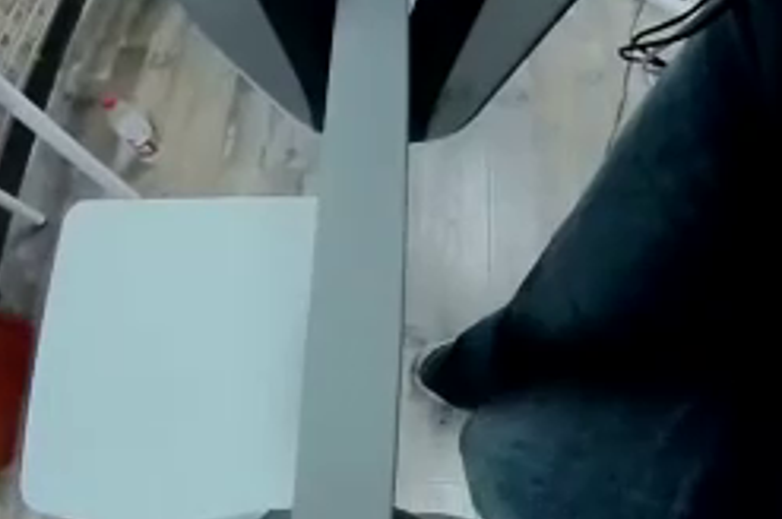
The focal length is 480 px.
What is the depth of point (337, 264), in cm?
9.4
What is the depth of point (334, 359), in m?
0.089
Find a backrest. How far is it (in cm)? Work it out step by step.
Position in the image: (346, 188)
Edges: (309, 331), (401, 337)
Span in the image = √((401 - 309)² + (337 - 331)²) = 92 px
Real span ≈ 1.7 cm
Depth = focal length × real span / span in the image = 480 × 1.7 / 92 = 8.9 cm
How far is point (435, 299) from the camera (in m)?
0.909
